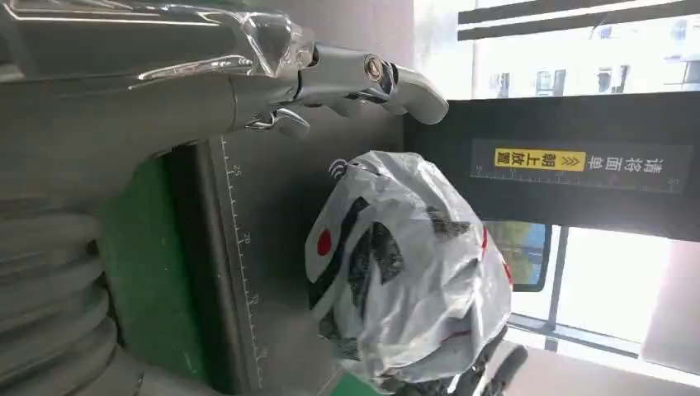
- Depth of the spot at (119, 277) from the viewer? (Unit: cm)
- Around 21.0 cm
